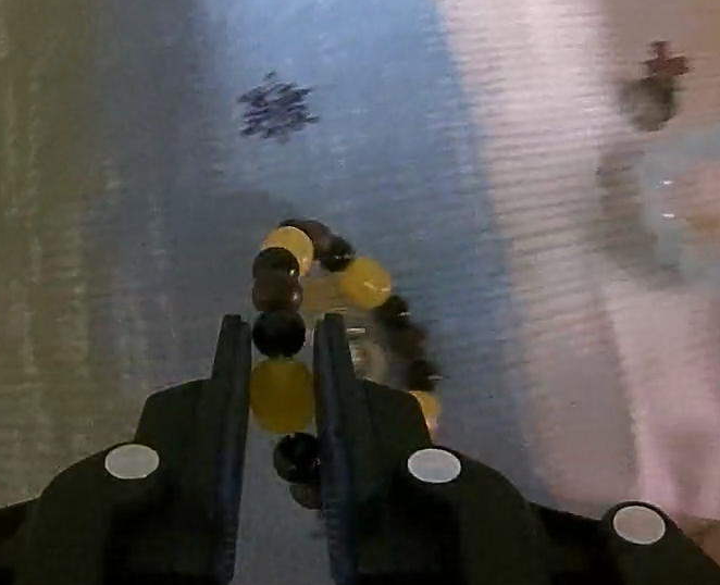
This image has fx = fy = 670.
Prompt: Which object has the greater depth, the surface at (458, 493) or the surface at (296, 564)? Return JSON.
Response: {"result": "surface at (296, 564)"}

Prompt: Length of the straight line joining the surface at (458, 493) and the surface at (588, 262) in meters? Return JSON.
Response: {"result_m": 0.138}

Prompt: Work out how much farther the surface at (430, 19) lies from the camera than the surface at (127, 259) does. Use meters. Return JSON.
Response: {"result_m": 0.030}

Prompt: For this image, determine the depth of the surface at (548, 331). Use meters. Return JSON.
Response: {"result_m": 0.194}

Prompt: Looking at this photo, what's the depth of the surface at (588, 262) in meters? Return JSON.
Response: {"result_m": 0.200}

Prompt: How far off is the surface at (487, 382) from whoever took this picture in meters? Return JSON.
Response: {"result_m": 0.188}

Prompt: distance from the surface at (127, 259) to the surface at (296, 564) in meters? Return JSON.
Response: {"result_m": 0.095}

